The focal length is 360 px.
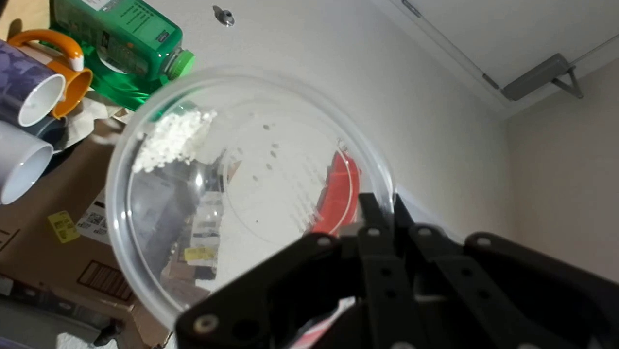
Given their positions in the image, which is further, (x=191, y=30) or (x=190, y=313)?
(x=191, y=30)

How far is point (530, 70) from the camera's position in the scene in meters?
2.21

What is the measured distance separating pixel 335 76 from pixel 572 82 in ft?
4.90

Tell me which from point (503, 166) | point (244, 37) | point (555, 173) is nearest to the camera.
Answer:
point (244, 37)

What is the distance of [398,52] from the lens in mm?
2146

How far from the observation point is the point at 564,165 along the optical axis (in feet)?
6.62

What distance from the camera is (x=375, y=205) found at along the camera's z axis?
0.15 m

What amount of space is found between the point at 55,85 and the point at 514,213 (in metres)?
2.33

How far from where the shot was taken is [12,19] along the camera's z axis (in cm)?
47.3

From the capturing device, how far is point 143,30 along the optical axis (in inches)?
21.24

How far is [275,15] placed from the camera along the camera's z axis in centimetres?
166.0

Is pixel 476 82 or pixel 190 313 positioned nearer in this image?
pixel 190 313

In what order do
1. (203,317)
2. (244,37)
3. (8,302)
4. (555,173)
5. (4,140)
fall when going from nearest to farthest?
(203,317) → (4,140) → (8,302) → (244,37) → (555,173)

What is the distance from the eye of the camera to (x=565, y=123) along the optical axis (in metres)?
2.11

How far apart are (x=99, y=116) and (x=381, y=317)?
71.0 cm

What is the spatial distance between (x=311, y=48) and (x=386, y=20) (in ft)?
2.48

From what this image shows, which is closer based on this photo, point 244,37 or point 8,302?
point 8,302

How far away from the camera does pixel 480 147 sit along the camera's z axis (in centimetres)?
223.1

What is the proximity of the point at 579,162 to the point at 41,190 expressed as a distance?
235.6 cm

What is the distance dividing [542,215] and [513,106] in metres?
0.81

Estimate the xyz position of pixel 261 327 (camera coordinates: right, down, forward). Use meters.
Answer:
(-0.012, 0.037, 0.086)

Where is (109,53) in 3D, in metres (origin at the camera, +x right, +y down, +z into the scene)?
(-0.313, -0.188, 0.560)

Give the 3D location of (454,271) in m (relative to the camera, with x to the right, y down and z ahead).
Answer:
(0.039, 0.026, 0.097)
